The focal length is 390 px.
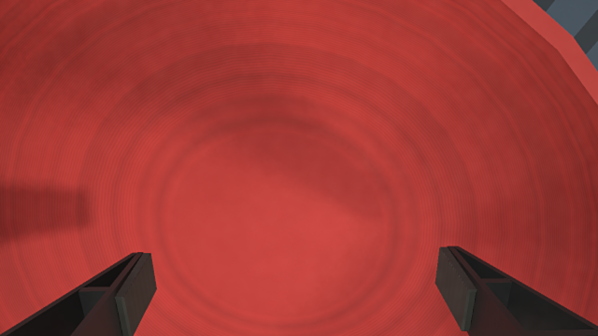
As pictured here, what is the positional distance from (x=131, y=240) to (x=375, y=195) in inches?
3.36

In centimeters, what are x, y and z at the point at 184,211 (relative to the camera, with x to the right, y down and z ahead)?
(-3.9, 1.5, 13.4)

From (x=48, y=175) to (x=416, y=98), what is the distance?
0.107m

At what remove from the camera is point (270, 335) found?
152 mm

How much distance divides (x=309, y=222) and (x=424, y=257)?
0.041 m

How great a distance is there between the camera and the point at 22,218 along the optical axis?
11.7 cm

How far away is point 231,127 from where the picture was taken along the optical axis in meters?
0.121

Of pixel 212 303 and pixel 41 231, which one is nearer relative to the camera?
pixel 41 231

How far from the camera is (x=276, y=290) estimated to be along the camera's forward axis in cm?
14.4

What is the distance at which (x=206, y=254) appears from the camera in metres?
0.140

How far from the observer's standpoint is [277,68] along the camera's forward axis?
109mm

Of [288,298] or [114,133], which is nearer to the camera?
[114,133]

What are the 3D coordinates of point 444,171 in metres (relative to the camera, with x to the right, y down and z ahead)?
(0.043, 0.001, 0.117)

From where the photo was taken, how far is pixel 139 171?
12.8cm

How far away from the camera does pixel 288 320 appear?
0.149 meters
